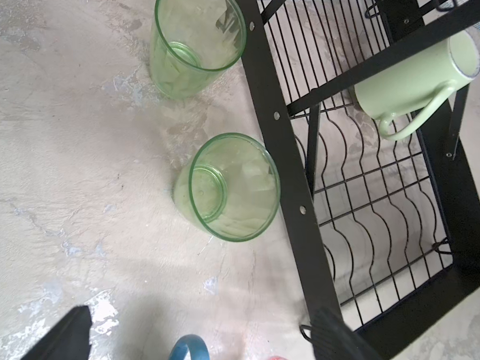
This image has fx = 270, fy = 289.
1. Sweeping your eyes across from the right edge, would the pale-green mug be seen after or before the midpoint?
before
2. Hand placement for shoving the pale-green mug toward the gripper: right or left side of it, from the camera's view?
right
